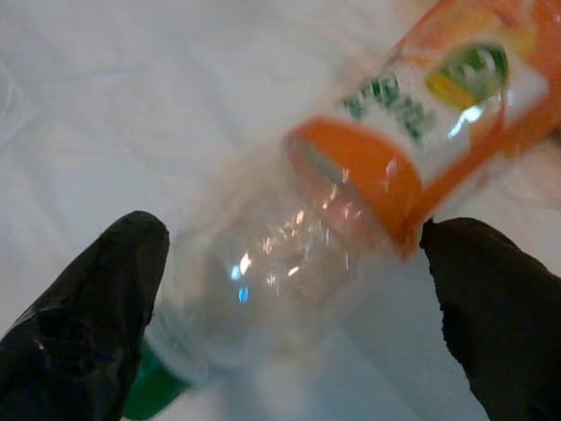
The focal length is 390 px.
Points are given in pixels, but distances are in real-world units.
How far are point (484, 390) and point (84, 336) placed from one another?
7.2 cm

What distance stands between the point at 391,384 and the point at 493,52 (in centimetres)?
10.1

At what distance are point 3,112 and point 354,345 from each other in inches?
7.10

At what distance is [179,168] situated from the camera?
0.15m

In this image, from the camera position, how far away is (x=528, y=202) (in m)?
0.15

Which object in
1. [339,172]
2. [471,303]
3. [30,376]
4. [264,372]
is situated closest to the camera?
[30,376]

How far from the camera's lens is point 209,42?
0.576ft

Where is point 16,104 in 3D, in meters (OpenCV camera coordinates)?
(-0.121, -0.049, 0.174)

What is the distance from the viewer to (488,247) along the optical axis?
80 millimetres

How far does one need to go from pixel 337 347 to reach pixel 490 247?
65 mm

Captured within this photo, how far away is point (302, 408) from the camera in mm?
127

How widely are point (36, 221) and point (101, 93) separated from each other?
0.06 metres

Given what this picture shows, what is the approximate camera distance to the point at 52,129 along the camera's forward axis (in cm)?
16.7

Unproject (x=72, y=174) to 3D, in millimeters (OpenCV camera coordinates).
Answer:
(-86, -15, 159)

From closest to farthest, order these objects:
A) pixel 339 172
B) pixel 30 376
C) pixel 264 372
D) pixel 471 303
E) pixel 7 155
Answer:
1. pixel 30 376
2. pixel 471 303
3. pixel 339 172
4. pixel 264 372
5. pixel 7 155

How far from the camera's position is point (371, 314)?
4.92 inches

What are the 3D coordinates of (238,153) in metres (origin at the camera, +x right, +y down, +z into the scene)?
(-0.017, -0.022, 0.154)

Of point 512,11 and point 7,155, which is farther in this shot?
point 7,155

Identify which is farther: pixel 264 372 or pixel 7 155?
pixel 7 155

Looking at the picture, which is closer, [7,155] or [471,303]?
[471,303]

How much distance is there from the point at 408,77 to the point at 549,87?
36mm

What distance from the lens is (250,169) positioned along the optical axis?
15.1 centimetres

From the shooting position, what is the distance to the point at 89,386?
0.06m
